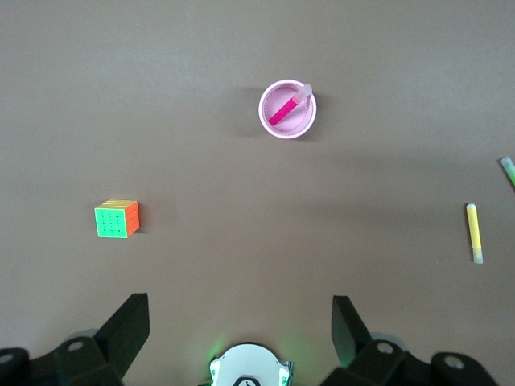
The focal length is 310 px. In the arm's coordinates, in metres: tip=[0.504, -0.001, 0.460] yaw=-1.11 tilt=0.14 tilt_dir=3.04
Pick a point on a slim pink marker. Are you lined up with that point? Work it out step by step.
Slim pink marker: at (306, 90)
Where the gripper would land: (271, 179)
Gap right in the image ≈ 0.060 m
Gap up in the image ≈ 0.152 m
Image right, in the arm's axes = (cos(yaw), sin(yaw)) = (cos(-1.11), sin(-1.11)) = (0.445, -0.896)
Image up, in the arm's axes = (-sin(yaw), cos(yaw)) = (0.896, 0.445)
Move = gap right * image right + gap up * image up = 0.060 * (0.445, -0.896) + 0.152 * (0.896, 0.445) = (0.163, 0.014) m
Target = tip + move = (0.504, -0.001) + (0.163, 0.014) = (0.667, 0.013) m
Length of the move = sqrt(0.163^2 + 0.014^2) = 0.164 m
Lined up (within 0.02 m)? 0.164 >= 0.02, so no
